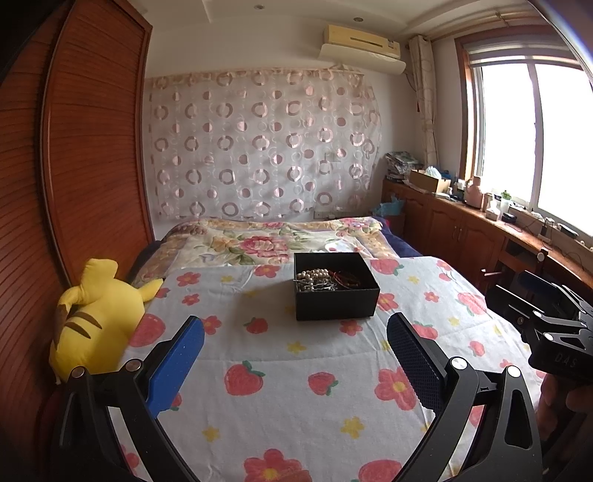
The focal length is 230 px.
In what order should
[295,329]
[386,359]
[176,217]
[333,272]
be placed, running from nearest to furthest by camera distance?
[386,359] → [295,329] → [333,272] → [176,217]

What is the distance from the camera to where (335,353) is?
11.32 inches

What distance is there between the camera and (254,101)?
5.667 ft

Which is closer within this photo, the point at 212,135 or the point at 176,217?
the point at 212,135

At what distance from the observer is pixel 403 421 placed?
18.4 cm

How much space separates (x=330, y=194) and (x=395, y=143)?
94.8 centimetres

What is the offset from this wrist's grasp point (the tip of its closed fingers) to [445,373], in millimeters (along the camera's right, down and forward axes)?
(53, 8, -71)

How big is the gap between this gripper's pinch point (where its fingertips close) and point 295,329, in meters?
0.215

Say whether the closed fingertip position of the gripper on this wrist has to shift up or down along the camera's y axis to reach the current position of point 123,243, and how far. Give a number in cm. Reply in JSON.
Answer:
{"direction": "up", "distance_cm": 7.8}

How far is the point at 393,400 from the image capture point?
0.211 meters

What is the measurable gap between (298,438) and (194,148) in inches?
87.31

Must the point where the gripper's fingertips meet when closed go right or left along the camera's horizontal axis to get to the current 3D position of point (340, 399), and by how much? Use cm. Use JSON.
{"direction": "right", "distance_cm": 5.2}

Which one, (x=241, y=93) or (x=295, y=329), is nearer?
(x=295, y=329)

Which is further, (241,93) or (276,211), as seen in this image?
(276,211)

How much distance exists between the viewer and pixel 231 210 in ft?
7.035

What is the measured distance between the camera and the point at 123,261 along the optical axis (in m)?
0.869

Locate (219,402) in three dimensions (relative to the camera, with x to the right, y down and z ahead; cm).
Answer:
(-8.8, 17.3, 21.2)

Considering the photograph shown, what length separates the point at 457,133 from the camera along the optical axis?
1.511 metres

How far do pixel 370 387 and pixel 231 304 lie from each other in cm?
26.0

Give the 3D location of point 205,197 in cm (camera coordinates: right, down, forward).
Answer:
(-87.1, -52.9, 203.8)

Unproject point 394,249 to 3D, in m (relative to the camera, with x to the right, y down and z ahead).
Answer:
(0.554, -0.015, 1.210)

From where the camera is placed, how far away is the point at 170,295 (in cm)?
38.8

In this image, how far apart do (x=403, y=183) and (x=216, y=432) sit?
2337 millimetres

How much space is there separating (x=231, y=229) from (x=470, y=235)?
1594 mm

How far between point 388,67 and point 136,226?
8.426ft

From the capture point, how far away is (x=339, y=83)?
5.729 ft

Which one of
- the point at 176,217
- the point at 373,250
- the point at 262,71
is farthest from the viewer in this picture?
the point at 176,217
